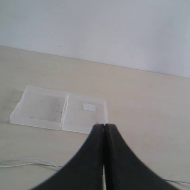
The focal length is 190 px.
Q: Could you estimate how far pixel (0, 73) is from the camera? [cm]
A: The camera is 52.0 centimeters from pixel (0, 73).
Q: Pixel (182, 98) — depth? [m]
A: I'd estimate 0.609 meters.
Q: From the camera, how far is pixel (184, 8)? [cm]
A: Close to 60.9 centimeters.
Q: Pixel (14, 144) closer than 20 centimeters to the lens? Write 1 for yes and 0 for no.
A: 0
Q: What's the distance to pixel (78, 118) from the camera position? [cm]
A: Around 43.1 centimeters.
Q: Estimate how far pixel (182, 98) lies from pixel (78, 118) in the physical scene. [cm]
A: About 36.5 centimeters, straight-line.
